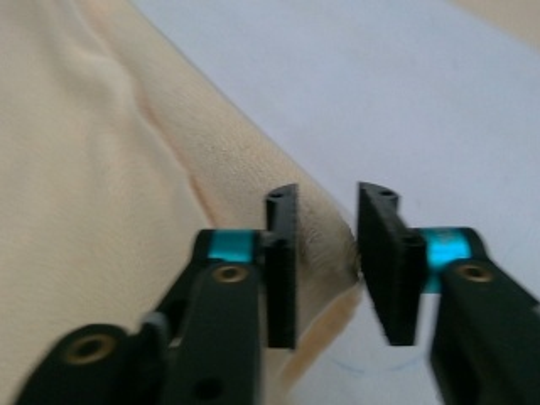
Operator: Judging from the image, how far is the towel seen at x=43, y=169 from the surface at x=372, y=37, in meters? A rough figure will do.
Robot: about 0.20m
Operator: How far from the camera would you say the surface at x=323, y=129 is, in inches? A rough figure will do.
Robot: about 7in
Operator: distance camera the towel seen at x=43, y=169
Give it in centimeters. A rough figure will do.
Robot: about 20cm
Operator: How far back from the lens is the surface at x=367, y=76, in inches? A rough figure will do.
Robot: about 8in
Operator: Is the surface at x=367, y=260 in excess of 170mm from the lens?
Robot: no
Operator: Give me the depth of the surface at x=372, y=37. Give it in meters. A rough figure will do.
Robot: about 0.21m
